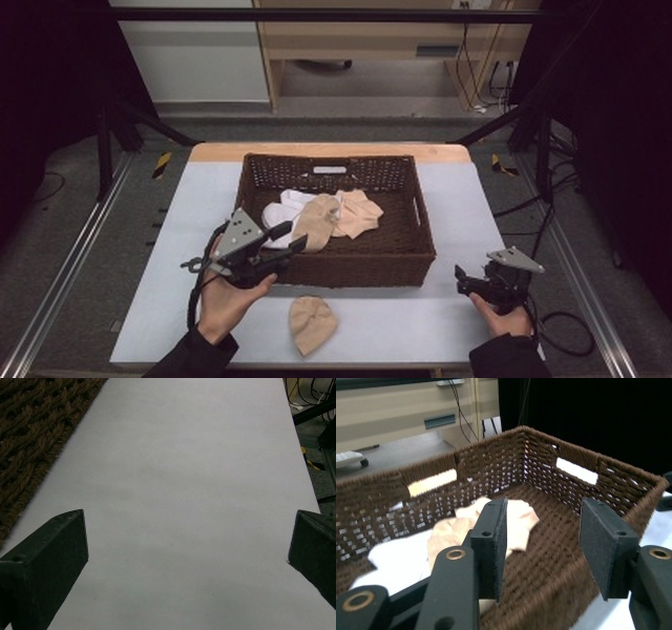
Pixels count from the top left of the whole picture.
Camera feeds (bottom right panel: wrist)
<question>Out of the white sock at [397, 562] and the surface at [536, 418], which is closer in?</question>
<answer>The white sock at [397, 562]</answer>
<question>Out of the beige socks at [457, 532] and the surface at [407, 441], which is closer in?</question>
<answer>The beige socks at [457, 532]</answer>
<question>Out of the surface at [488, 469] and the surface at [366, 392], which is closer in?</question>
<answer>The surface at [488, 469]</answer>
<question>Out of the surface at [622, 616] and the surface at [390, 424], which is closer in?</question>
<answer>The surface at [622, 616]</answer>
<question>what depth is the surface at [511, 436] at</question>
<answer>0.412 m</answer>
